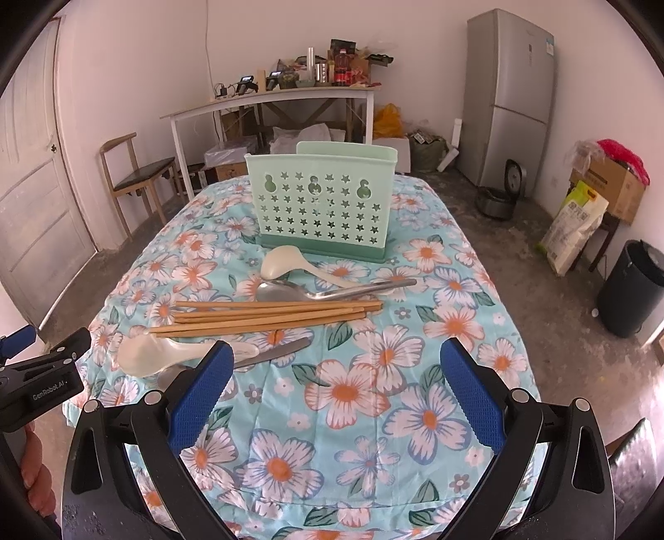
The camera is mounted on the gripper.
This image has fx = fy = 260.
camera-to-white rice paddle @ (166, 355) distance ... 21.1 cm
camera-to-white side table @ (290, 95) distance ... 95.2 cm
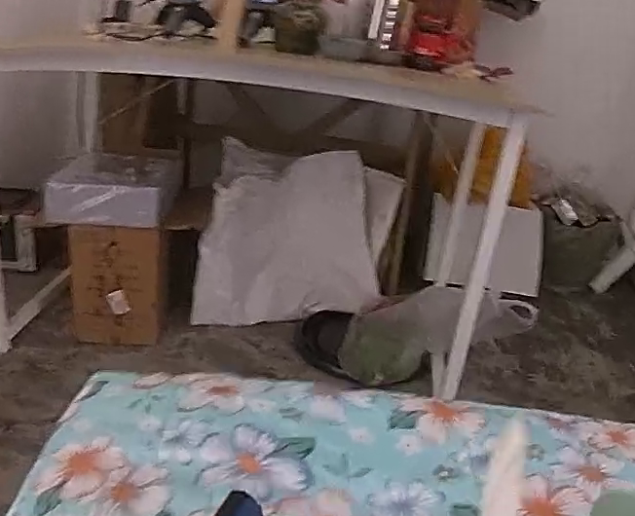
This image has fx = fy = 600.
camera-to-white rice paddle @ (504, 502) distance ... 17.1 cm
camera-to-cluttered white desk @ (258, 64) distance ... 102.3 cm
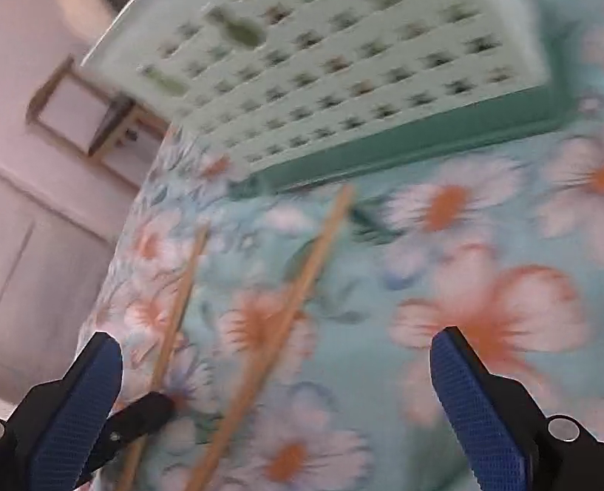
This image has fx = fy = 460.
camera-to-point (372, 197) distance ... 21.8 cm
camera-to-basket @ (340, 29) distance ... 14.8 cm
